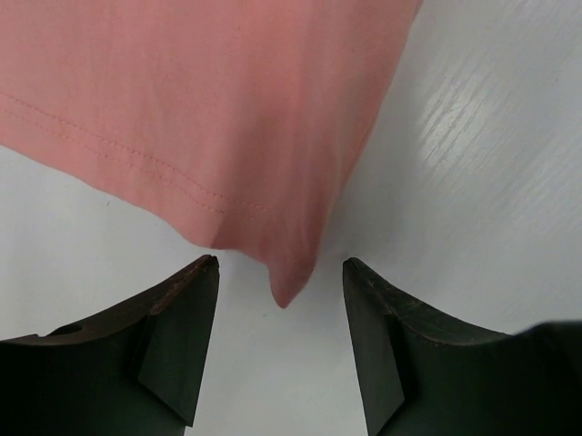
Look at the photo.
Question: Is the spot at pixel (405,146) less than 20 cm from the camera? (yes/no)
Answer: yes

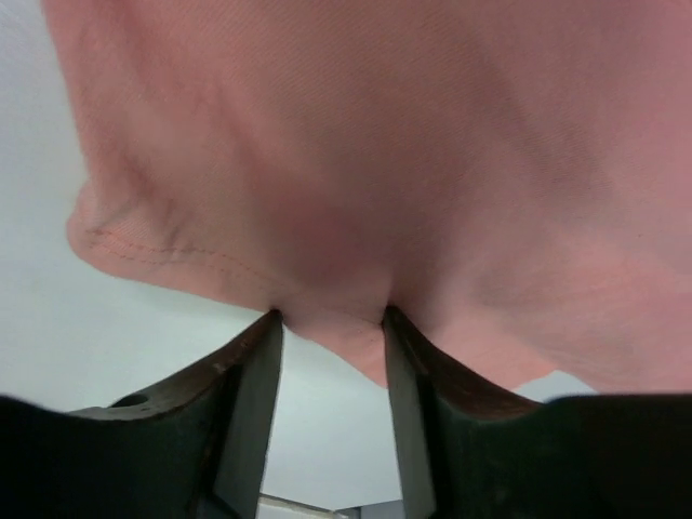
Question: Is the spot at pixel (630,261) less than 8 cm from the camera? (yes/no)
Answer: no

